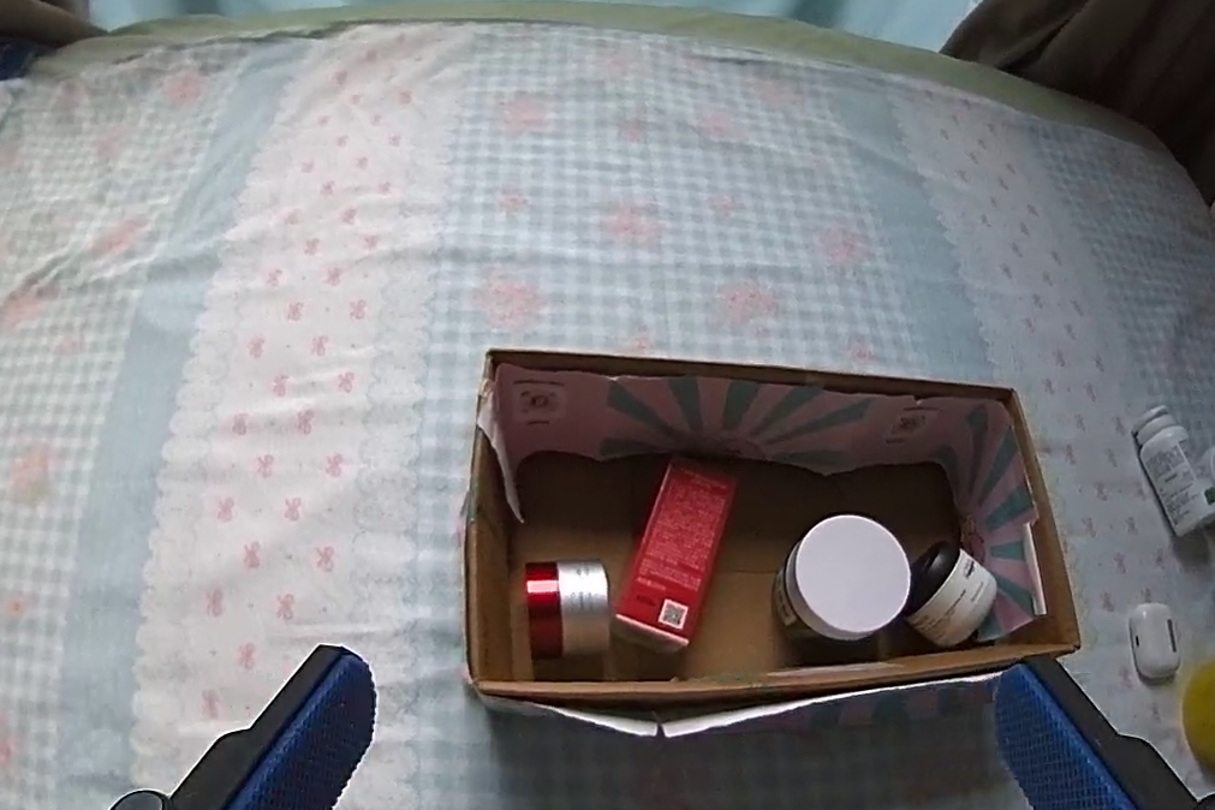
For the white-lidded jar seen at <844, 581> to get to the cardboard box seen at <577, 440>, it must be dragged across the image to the left.
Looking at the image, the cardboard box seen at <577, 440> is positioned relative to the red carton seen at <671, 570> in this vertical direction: up.
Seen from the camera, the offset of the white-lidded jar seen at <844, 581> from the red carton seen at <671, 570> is 3.7 inches to the right, 0.3 inches down and 0.1 inches forward.
